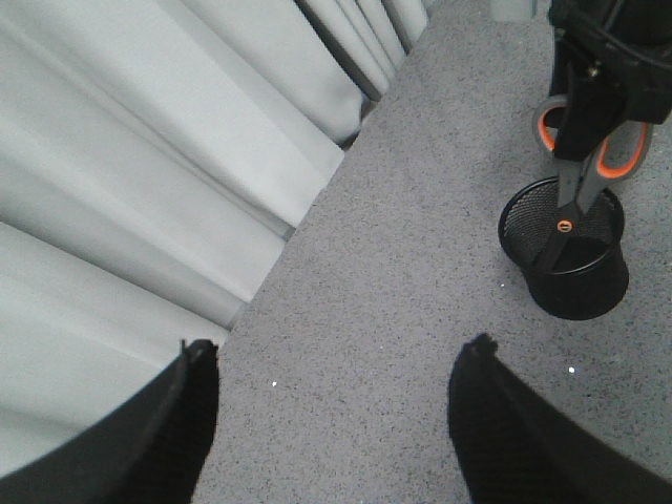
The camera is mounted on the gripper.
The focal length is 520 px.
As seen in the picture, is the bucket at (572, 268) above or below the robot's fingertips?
In the picture, the bucket at (572, 268) is above the robot's fingertips.

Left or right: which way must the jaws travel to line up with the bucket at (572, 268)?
To reach the bucket at (572, 268), the hand has to go right.

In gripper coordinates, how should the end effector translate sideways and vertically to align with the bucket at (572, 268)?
To line the gripper up with the bucket at (572, 268) in its own frame, it should move 17.5 centimeters to the right and 8.6 centimeters down.

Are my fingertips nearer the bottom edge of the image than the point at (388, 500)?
No.

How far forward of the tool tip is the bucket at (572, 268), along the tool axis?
In the gripper's forward direction, the gap from the tips to the bucket at (572, 268) measures 24.5 centimeters.

